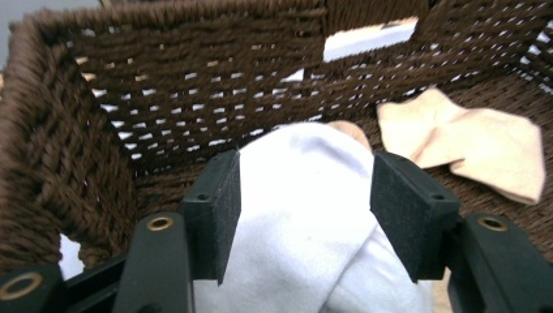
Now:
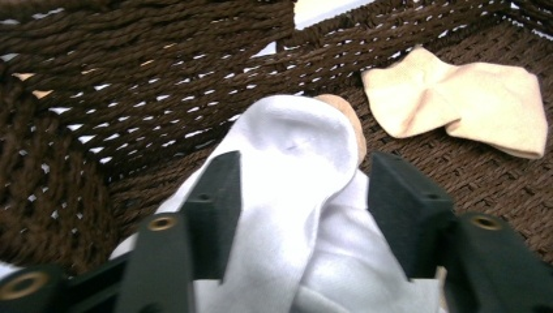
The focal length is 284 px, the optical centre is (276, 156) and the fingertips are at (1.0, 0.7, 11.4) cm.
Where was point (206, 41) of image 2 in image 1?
[244, 63]
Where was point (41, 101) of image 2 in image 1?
[96, 98]
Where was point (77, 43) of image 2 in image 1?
[137, 54]
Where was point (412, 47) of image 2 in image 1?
[426, 87]
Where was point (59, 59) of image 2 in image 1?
[120, 65]
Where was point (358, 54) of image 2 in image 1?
[375, 88]
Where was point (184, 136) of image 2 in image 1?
[208, 143]
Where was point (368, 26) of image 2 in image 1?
[388, 65]
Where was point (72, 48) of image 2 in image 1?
[131, 57]
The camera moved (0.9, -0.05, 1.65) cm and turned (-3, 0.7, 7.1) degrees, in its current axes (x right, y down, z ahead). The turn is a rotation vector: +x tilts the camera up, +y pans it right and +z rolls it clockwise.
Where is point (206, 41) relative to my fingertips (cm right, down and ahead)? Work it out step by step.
Same point in image 1: (244, 63)
Lens distortion: small
Without the rotation = (244, 63) rotated by (3, -0.7, -7.1) degrees = (227, 51)
Shift in x = 227 − 206 = 21 px
Pixels from centre = 227 − 276 = -49 px
Depth = (focal length × move right − pixels from centre × move ahead) / shift = (284 × 0.9 − (-49) × 1.65) / 21 = (255.6 − (-80.85)) / 21 = 336.45 / 21 = 16.0 cm
Right of the camera = (x − centre x) × depth / focal length = (206 − 276) × 16.0 / 284 = -3.9 cm
Down from the camera = (y − centre y) × depth / focal length = (41 − 156) × 16.0 / 284 = -6.5 cm
From the fingertips = (right, down, depth) − fingertips = (-3.9, -6.5, 16.0) − (1.0, 0.7, 11.4) = (-4.9, -7.2, 4.6) cm
Would the fingertips close on that exact spot? no
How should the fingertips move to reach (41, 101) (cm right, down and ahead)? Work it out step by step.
Same point in image 1: (96, 98)
Lens distortion: small
Without the rotation = (96, 98) rotated by (3, -0.7, -7.1) degrees = (82, 105)
Shift in x = 82 − 41 = 41 px
Pixels from centre = 82 − 276 = -194 px
Depth = (focal length × move right − pixels from centre × move ahead) / shift = (284 × 0.9 − (-194) × 1.65) / 41 = (255.6 − (-320.1)) / 41 = 575.7 / 41 = 14.0 cm
Right of the camera ≈ -11.8 cm
Down from the camera ≈ -2.8 cm
From the fingertips = (right, down, depth) − fingertips = (-11.8, -2.8, 14.0) − (1.0, 0.7, 11.4) = (-12.8, -3.5, 2.6) cm
Would the fingertips close on that exact spot? no
